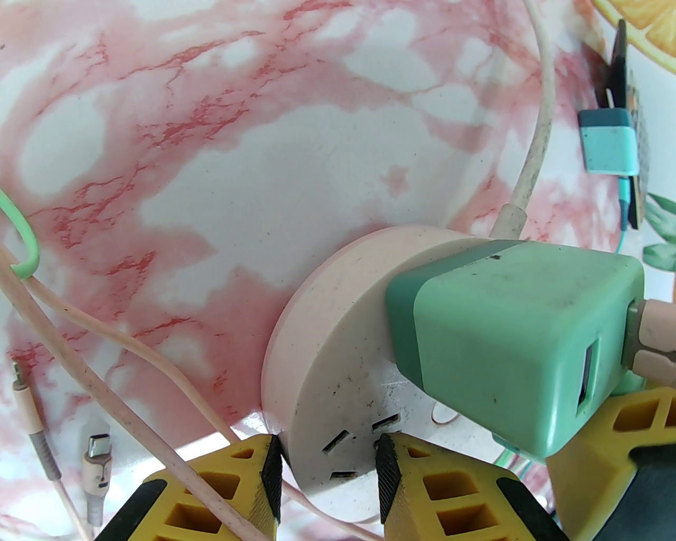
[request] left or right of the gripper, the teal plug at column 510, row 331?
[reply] right
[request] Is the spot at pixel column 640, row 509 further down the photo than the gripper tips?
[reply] yes
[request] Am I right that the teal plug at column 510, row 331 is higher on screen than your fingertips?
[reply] yes
